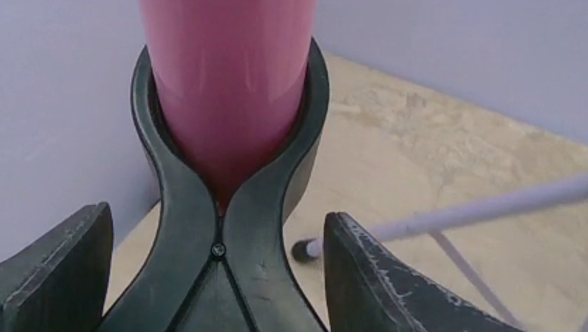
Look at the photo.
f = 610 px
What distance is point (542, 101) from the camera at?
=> 62.0 centimeters
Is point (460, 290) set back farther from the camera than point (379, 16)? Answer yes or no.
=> No
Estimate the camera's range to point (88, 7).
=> 44.4 centimeters
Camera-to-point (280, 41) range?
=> 10.5 centimeters
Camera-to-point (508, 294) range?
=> 52.0 centimeters
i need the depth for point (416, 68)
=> 67.7 centimeters
